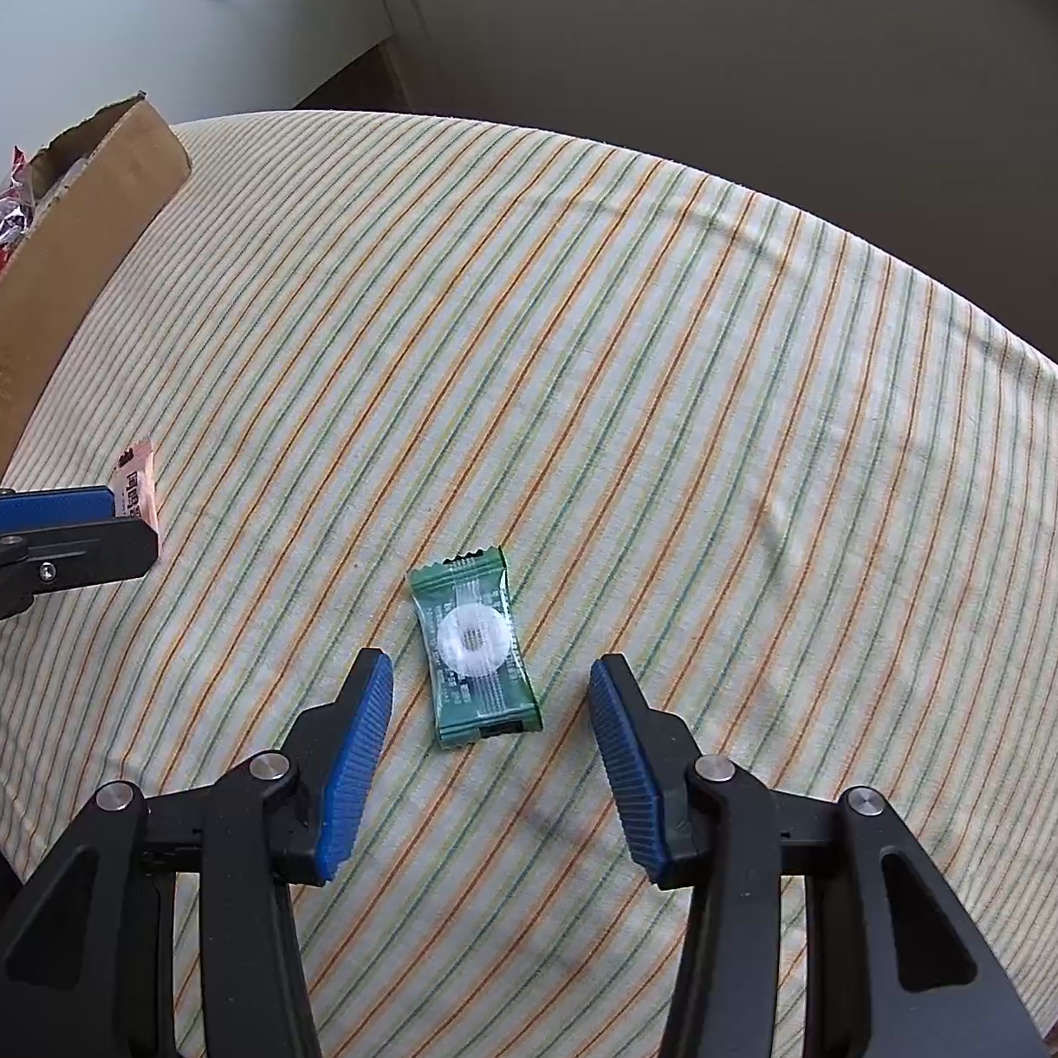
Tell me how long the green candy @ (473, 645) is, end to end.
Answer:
around 4.7 centimetres
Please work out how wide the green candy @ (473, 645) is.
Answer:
Something like 2.4 centimetres.
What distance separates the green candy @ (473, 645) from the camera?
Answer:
The camera is 13.1 centimetres from the green candy @ (473, 645).
